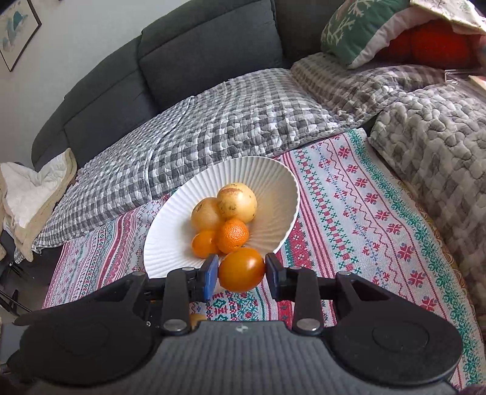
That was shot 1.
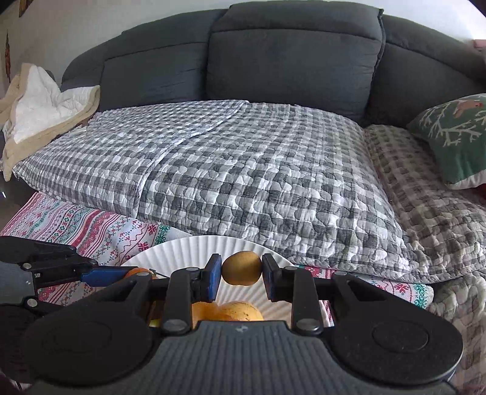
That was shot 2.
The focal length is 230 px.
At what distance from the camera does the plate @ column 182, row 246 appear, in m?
Somewhere near 0.229 metres.

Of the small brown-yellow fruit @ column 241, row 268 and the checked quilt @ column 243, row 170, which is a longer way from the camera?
The checked quilt is the more distant one.

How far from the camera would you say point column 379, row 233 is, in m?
The depth is 0.218 metres.

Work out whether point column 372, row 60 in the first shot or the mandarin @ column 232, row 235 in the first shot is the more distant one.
Point column 372, row 60 in the first shot lies farther out.

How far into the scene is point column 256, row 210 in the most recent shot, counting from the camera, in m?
0.268 metres, roughly.

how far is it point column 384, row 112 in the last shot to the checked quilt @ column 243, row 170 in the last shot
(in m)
It comes to 0.527 metres.

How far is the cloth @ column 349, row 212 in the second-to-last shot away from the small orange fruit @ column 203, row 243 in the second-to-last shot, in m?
Close to 0.167 metres.

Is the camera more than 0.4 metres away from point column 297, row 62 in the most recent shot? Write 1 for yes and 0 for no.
1

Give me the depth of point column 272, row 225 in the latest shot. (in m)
Roughly 0.255 metres.

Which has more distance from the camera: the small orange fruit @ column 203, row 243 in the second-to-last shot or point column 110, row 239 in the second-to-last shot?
I'd go with point column 110, row 239 in the second-to-last shot.

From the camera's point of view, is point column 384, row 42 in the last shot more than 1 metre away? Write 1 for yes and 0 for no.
0

